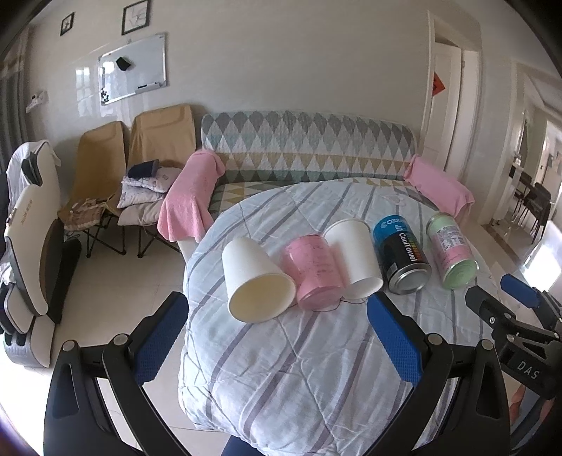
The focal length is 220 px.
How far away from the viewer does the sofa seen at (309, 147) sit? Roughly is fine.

1268 millimetres

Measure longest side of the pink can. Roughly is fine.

88 millimetres

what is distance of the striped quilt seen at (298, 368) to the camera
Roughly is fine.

180 millimetres

